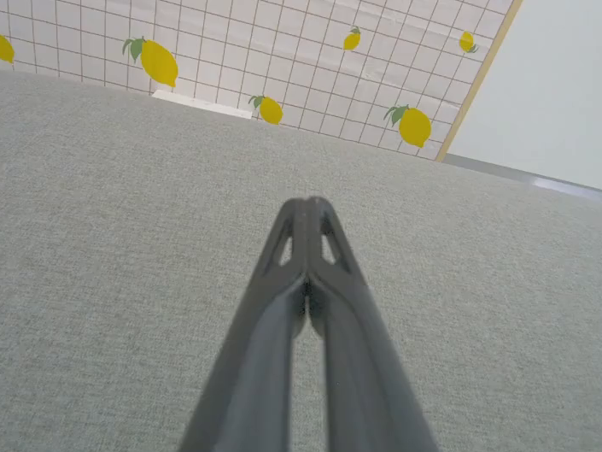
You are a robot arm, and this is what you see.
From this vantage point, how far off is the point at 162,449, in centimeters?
17.0 centimeters or so.
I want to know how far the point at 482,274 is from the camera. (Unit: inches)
It's about 11.9 inches away.
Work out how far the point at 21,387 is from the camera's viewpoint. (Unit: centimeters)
I'd say 17.1 centimeters.
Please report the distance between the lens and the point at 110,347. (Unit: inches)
Looks like 7.6 inches.
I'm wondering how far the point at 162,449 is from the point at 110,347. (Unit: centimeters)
5.1 centimeters
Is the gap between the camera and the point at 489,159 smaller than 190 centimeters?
Yes
